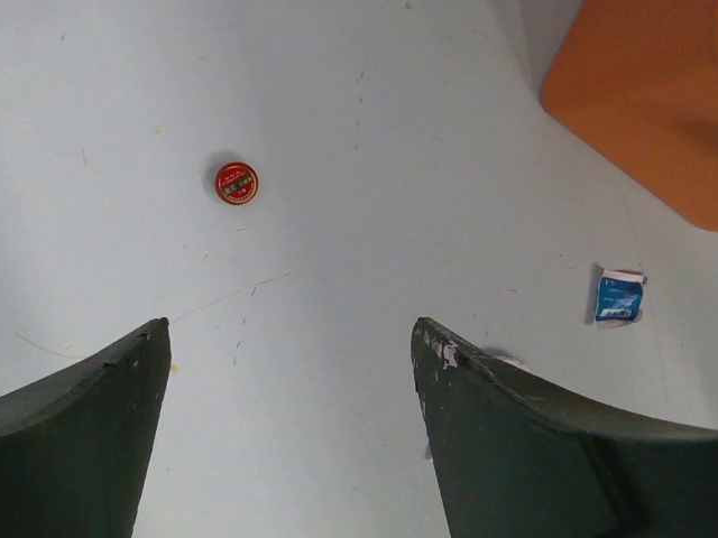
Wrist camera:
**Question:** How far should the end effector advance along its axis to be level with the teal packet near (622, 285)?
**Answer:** 6.0 in.

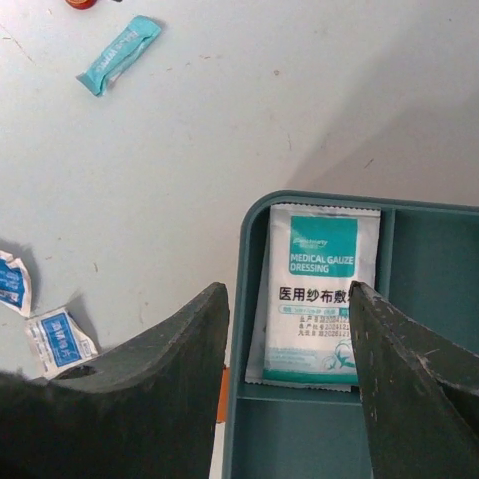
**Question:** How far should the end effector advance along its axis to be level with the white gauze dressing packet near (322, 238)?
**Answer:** 2.6 in.

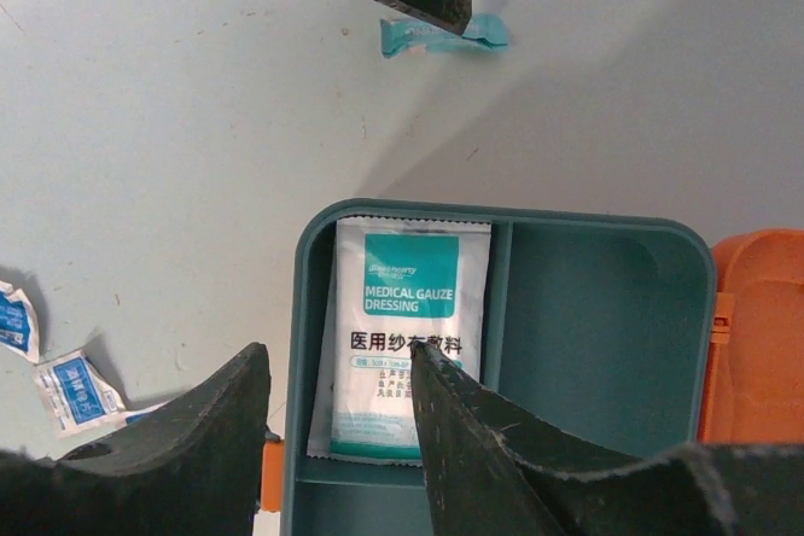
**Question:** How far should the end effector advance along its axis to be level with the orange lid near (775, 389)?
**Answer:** 1.7 in.

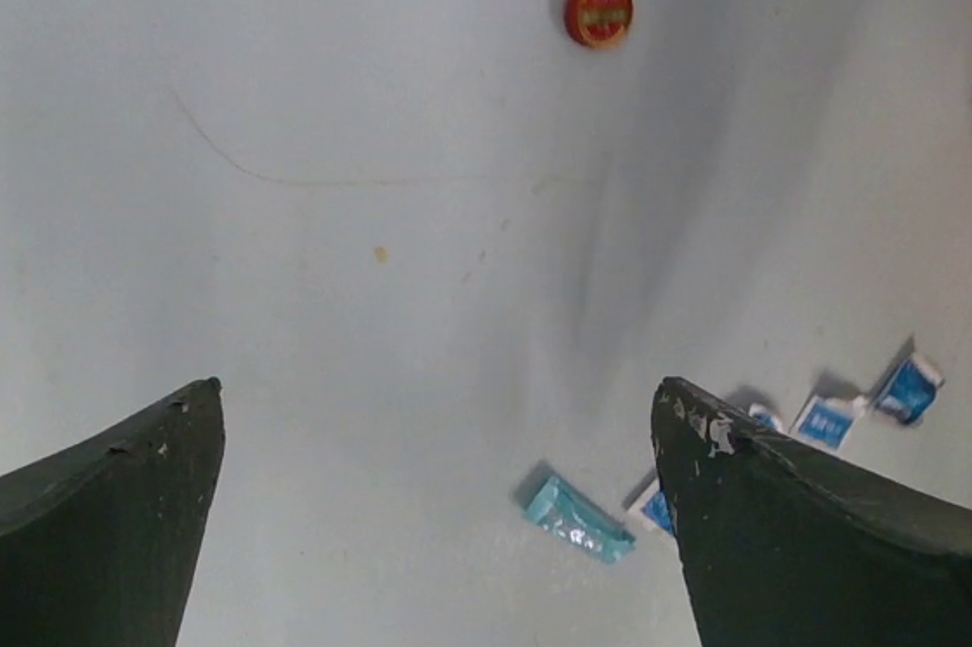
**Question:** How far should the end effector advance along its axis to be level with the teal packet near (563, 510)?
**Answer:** 2.9 in.

